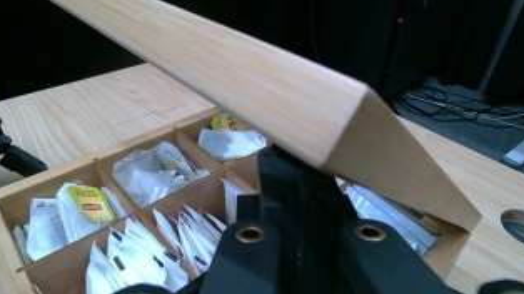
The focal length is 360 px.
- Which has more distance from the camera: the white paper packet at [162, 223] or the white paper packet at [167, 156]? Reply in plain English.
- Ranking the white paper packet at [167, 156] and the white paper packet at [162, 223] by depth, the farther comes out as the white paper packet at [167, 156].
